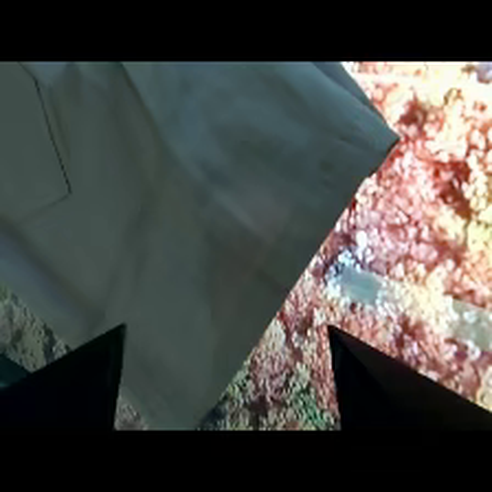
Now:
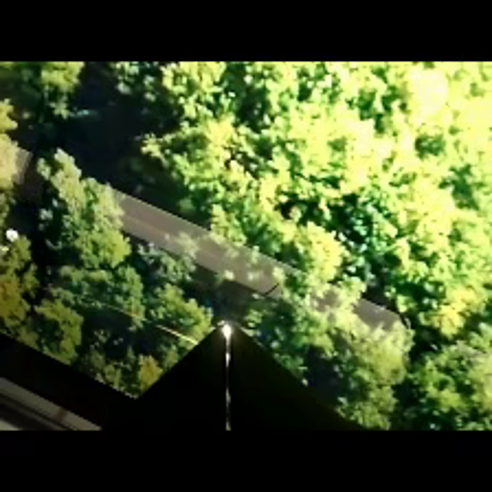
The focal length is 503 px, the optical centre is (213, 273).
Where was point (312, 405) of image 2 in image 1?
on the gripper
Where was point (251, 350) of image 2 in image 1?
on the gripper
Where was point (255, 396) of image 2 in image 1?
on the gripper
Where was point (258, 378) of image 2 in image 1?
on the gripper
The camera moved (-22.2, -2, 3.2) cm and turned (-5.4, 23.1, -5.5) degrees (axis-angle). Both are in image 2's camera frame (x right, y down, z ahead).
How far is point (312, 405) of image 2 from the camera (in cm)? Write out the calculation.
Match in image 1: it moves with the camera, so can't triangulate
Estimated depth ≈ 13.9 cm
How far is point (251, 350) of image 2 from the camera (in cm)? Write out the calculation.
Match in image 1: it moves with the camera, so can't triangulate
Estimated depth ≈ 17.6 cm
